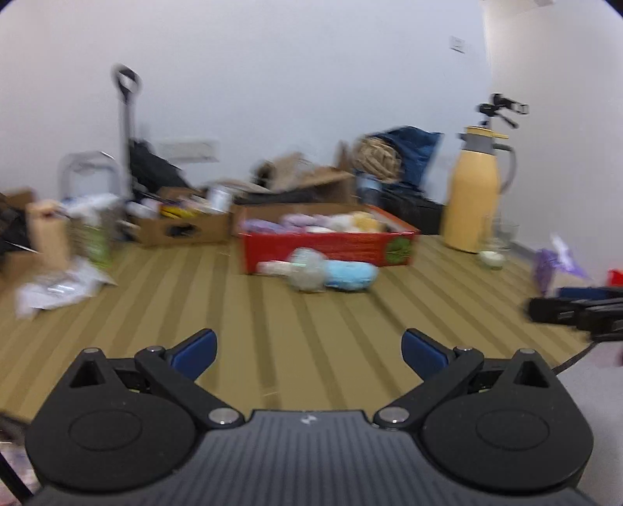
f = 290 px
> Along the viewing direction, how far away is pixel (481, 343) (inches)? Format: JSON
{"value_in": 12.6}
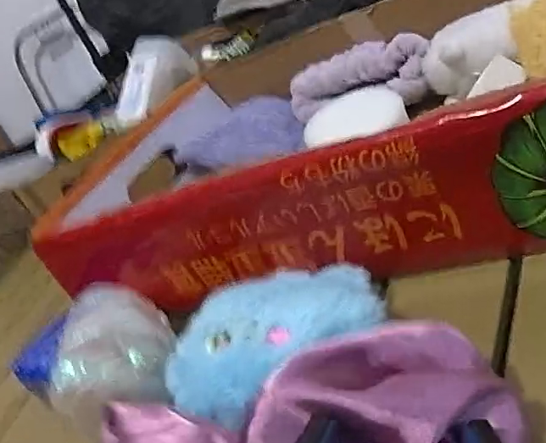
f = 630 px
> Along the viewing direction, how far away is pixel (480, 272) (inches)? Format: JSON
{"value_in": 9.4}
